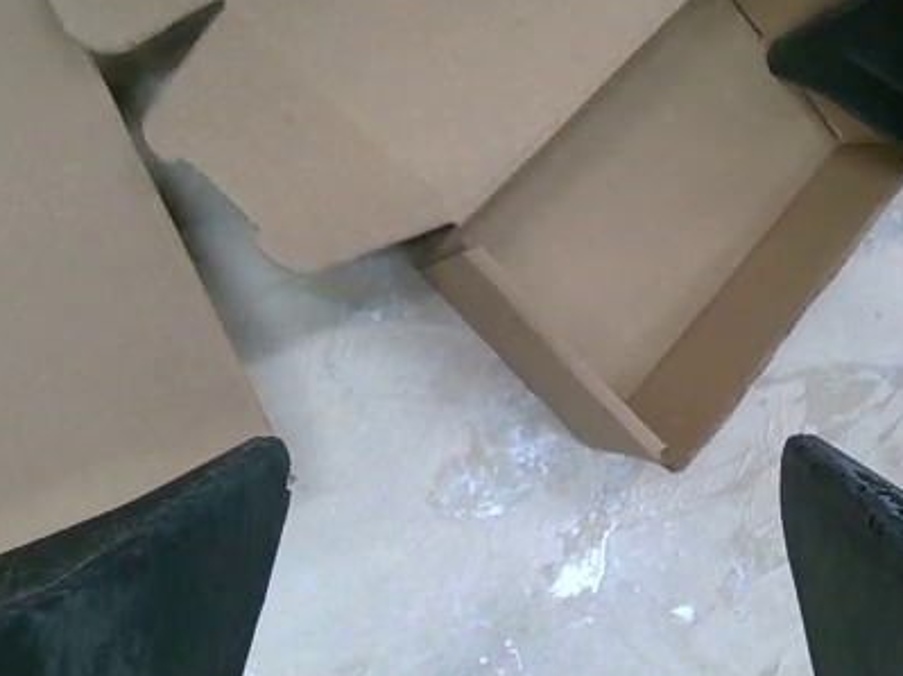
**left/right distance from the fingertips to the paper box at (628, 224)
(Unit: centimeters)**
Best guess: 2.7 centimeters to the right.

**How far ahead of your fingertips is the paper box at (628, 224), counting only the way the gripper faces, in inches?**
Approx. 6.5 inches.

